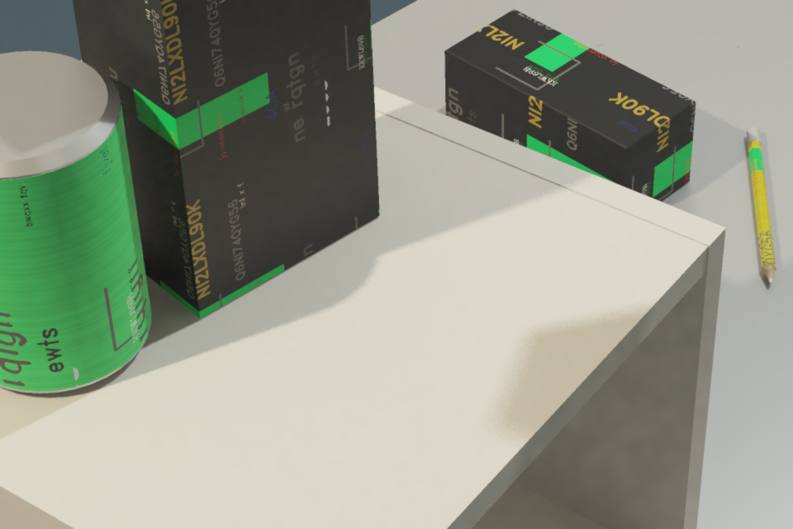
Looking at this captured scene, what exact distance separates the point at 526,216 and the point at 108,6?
0.665 feet

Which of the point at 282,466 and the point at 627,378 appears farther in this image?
the point at 627,378

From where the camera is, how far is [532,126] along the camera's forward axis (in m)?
1.166

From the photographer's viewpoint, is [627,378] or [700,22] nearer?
[627,378]

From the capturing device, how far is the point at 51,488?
729 mm

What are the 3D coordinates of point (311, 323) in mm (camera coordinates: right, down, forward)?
(-33, 23, 792)

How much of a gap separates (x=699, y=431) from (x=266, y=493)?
0.815 feet

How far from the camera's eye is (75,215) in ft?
2.345

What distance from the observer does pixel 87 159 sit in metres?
0.706

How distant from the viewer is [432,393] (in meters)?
0.761

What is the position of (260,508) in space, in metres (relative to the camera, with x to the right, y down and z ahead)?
(-0.048, 0.086, 0.719)

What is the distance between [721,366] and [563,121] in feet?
0.564

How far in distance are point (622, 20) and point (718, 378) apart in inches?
13.18

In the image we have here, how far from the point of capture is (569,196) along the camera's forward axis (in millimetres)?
847

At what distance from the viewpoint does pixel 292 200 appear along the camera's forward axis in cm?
79.8

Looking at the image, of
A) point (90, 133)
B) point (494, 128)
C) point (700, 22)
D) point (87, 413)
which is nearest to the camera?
point (90, 133)

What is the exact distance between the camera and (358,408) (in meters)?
0.756
